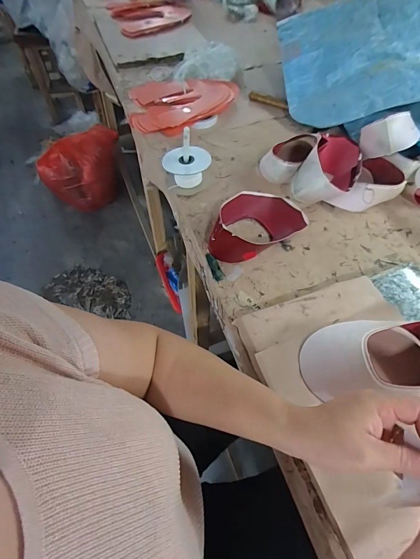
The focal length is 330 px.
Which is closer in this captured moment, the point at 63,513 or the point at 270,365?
the point at 63,513

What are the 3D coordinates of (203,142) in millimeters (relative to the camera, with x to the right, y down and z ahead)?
(-14, -302, 729)

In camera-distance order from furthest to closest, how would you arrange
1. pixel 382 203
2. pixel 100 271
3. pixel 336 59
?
1. pixel 100 271
2. pixel 336 59
3. pixel 382 203

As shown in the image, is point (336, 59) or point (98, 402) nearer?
point (98, 402)

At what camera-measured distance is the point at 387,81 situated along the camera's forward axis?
695 millimetres

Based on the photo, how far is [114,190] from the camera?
1539mm

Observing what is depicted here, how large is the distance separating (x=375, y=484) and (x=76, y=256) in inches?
53.10

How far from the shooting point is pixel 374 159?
629 millimetres

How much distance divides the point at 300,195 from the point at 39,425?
1.716 feet

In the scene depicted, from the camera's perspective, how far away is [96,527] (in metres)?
0.215

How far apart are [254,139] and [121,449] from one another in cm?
68.4

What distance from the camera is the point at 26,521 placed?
0.606ft

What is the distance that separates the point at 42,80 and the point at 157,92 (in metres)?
1.472

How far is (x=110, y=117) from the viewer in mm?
1633

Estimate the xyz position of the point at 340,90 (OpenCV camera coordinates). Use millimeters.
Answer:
(298, -431, 752)

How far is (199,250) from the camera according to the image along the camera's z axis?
57.8 centimetres

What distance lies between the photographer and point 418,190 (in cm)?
60.2

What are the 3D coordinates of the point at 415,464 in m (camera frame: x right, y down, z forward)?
(0.163, 0.147, 0.262)

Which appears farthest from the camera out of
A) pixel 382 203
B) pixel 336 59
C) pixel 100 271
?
pixel 100 271

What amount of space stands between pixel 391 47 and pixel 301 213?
45.2 centimetres

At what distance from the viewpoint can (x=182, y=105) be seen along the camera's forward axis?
0.764m

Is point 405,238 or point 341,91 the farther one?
point 341,91

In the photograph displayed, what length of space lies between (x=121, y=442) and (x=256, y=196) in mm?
460
